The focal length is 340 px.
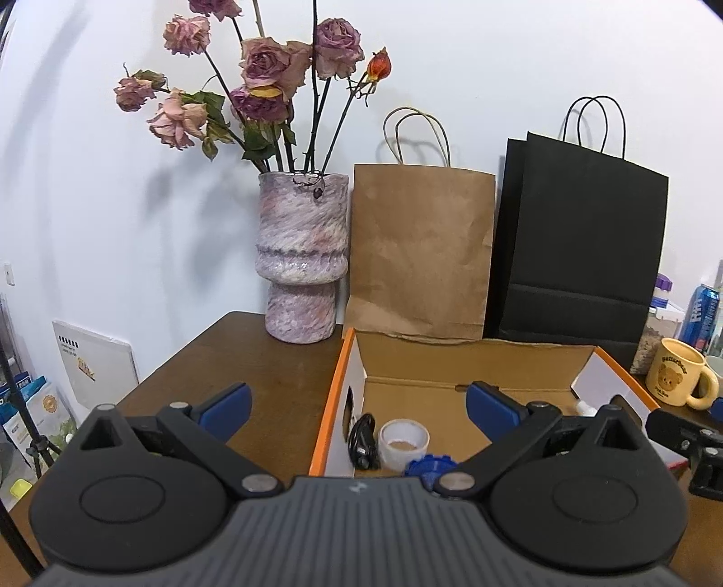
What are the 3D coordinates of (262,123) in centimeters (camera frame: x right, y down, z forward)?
(-12.6, -23.1, 38.4)

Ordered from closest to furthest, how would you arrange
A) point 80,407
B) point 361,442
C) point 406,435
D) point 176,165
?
point 361,442
point 406,435
point 176,165
point 80,407

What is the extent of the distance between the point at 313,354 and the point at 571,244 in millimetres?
392

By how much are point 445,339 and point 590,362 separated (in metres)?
0.216

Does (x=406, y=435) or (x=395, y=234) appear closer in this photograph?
(x=406, y=435)

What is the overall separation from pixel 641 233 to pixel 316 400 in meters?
0.505

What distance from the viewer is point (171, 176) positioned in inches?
22.28

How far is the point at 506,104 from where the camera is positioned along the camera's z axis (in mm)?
436

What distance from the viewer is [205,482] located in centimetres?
5.5

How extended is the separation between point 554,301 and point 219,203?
58.1cm

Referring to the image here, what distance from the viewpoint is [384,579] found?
36mm

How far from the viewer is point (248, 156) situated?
40.4 cm

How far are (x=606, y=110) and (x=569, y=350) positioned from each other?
1.392ft

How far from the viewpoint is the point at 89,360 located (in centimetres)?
77.3

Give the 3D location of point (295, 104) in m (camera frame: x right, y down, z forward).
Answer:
(-0.107, -0.329, 0.489)

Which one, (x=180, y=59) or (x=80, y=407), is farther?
(x=80, y=407)

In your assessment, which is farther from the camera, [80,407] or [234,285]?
[80,407]

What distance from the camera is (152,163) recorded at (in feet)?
1.840

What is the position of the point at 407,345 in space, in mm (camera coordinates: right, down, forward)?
(56, 52, 395)

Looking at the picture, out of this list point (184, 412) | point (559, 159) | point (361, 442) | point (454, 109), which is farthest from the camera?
point (454, 109)

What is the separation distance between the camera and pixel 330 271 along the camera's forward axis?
0.462m

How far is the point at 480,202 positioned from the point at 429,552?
1.547 ft

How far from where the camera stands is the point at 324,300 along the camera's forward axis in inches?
19.56
